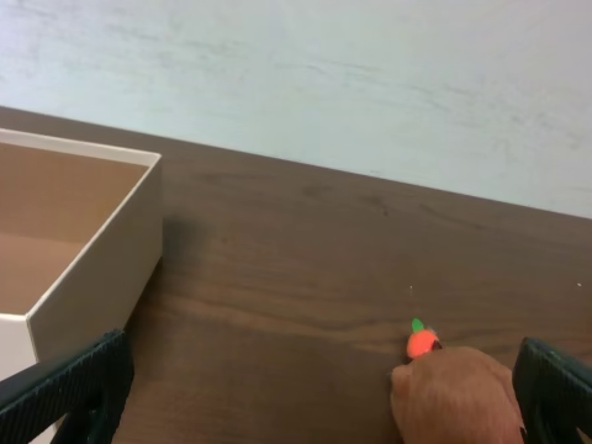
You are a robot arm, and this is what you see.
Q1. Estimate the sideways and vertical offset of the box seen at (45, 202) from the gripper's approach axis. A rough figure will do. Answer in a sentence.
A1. The sideways and vertical offset from the gripper's axis to the box seen at (45, 202) is 232 mm left and 55 mm down.

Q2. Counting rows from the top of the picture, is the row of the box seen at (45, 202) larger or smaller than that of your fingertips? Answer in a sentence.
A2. The row number is smaller for the box seen at (45, 202).

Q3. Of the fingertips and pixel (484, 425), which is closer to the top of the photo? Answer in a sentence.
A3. The fingertips are closer to the top edge than pixel (484, 425).

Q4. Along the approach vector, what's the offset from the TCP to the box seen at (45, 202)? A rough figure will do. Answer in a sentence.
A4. The gripper's remaining advance to be level with the box is 238 mm.

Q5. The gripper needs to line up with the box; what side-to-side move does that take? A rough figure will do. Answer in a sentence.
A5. In the left-right direction, the box is displaced from the claw by 232 mm left.

